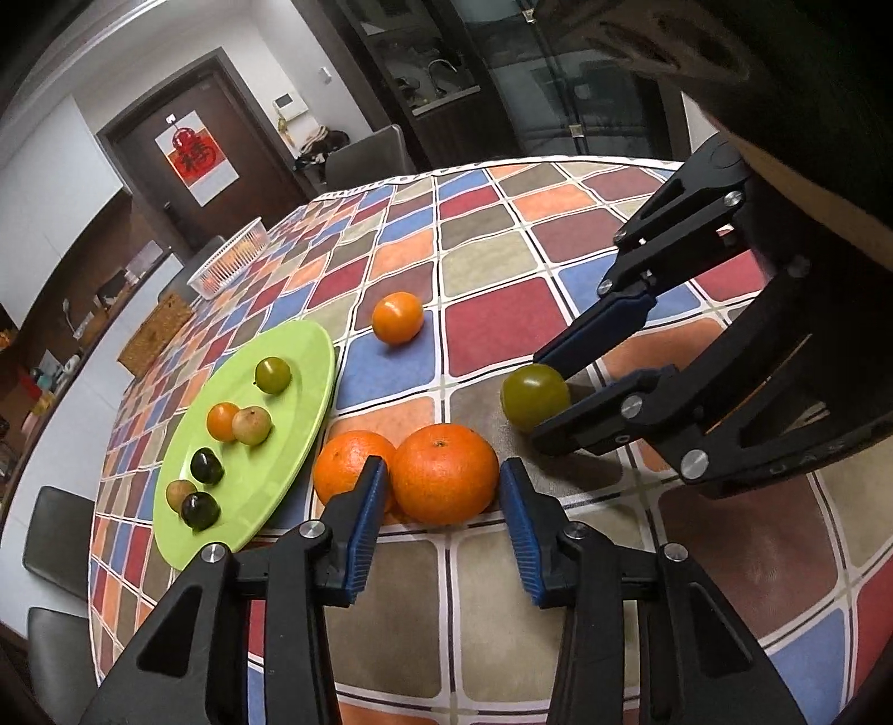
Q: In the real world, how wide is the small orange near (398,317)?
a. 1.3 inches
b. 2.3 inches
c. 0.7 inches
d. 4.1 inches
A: a. 1.3 inches
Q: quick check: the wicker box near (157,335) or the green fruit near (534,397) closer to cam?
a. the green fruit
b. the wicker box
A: a. the green fruit
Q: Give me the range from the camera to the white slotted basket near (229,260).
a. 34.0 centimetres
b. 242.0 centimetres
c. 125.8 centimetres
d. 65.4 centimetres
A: d. 65.4 centimetres
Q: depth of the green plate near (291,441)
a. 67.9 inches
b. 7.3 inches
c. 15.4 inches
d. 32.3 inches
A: b. 7.3 inches
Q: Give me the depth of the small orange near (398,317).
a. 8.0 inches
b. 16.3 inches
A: a. 8.0 inches
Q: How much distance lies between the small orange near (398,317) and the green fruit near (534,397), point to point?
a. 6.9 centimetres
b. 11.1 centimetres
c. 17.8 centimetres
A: b. 11.1 centimetres
